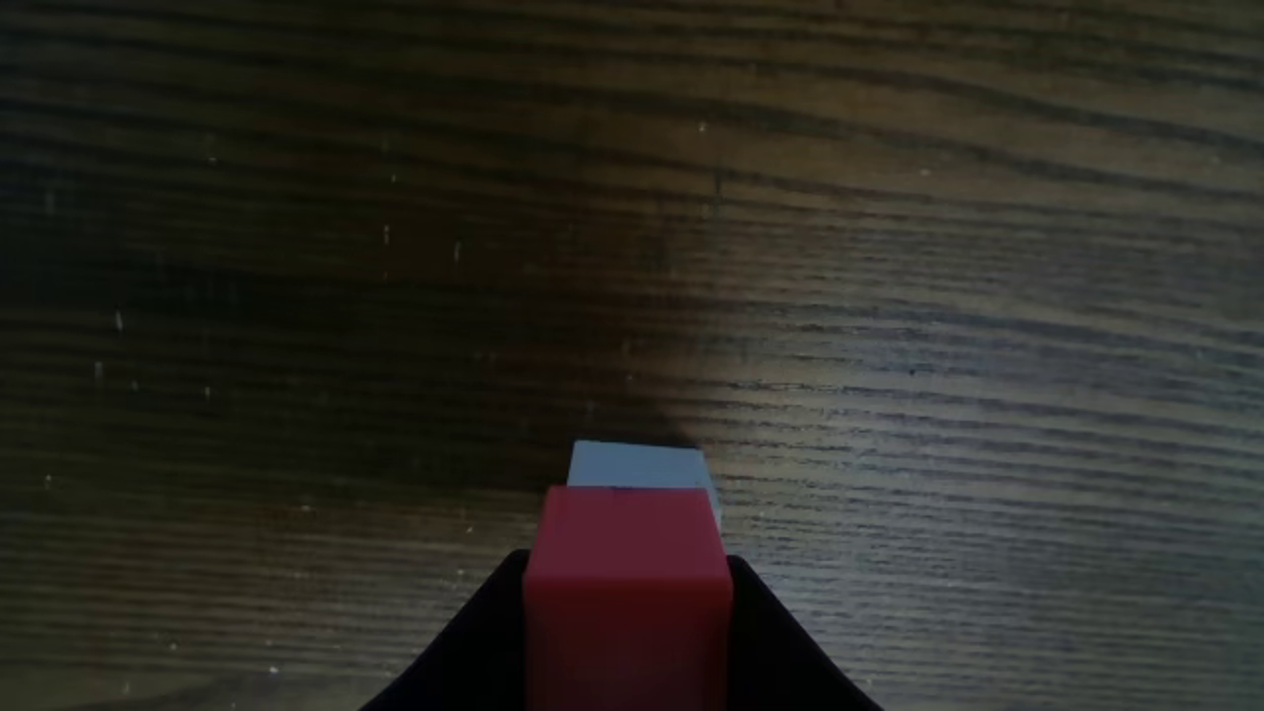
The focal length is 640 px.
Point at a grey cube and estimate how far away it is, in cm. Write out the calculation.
Location: (636, 469)
Endpoints: (573, 453), (713, 488)
Apparent span = sqrt((713 - 573)**2 + (488 - 453)**2) = 144 px
Physical span ~ 2.7 cm
Depth = focal length * physical span / apparent span = 640 * 2.7 / 144 = 12.0 cm
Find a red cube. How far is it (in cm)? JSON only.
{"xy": [629, 581], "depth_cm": 7.9}
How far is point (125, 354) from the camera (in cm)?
12.1
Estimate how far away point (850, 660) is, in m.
0.143
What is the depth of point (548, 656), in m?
0.080
